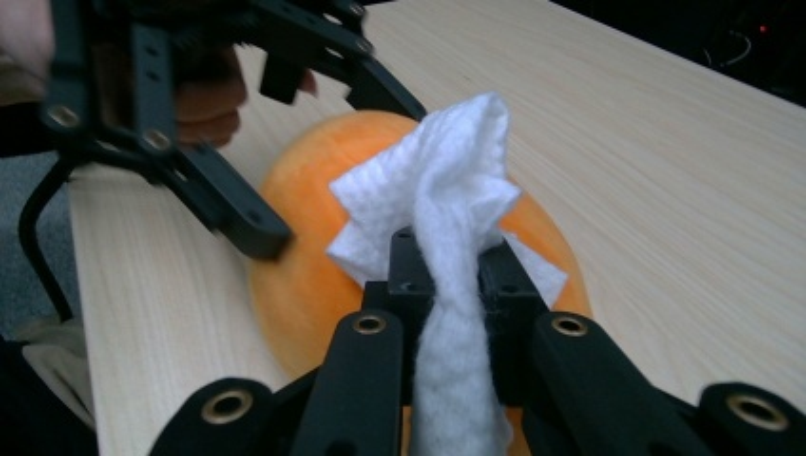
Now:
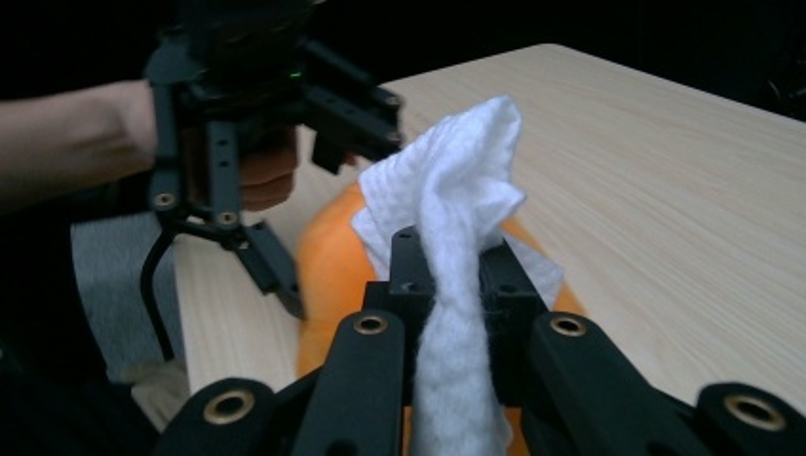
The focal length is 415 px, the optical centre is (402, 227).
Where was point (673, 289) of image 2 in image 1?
[620, 241]
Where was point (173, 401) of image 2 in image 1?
[75, 361]
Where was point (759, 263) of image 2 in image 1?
[698, 217]
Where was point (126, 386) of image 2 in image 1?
[17, 345]
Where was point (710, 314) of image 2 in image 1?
[652, 266]
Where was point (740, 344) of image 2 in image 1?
[678, 296]
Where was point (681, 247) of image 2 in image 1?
[628, 200]
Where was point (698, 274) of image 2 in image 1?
[643, 227]
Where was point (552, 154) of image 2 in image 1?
[505, 100]
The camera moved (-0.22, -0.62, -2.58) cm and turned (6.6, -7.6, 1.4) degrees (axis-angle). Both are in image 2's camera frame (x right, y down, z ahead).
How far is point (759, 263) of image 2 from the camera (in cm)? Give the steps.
Same point in image 1: (698, 217)
Lens distortion: small
Corrected for the turn = (698, 217) rotated by (-6.6, 7.6, -1.4) degrees = (792, 258)
Parallax in x = 792 - 759 = 33 px
Pixels from centre = 792 - 402 = 390 px
Depth = (focal length * move right - pixels from centre * move ahead) / parallax = (415 * (-0.22) - 390 * (-2.58)) / 33 = (-91.3 - (-1006.2)) / 33 = 914.9 / 33 = 27.7 cm
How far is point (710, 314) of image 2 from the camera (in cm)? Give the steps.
Same point in image 1: (652, 266)
Lens distortion: small
Corrected for the turn = (652, 266) rotated by (-6.6, 7.6, -1.4) degrees = (741, 314)
Parallax in x = 741 - 710 = 31 px
Pixels from centre = 741 - 402 = 339 px
Depth = (focal length * move right - pixels from centre * move ahead) / parallax = (415 * (-0.22) - 339 * (-2.58)) / 31 = (-91.3 - (-874.62)) / 31 = 783.32 / 31 = 25.3 cm
